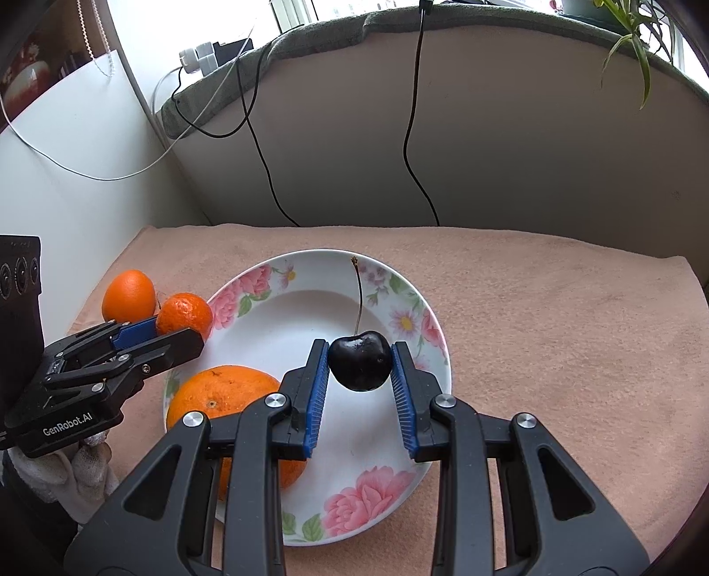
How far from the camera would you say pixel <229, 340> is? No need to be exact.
Roughly 18 cm.
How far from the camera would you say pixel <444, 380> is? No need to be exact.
Roughly 11 cm.
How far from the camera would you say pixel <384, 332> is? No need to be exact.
Roughly 15 cm.
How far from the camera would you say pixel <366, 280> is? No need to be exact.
Roughly 17 cm.
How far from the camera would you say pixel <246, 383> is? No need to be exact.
Roughly 11 cm.
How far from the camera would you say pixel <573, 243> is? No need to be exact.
Roughly 17 cm.
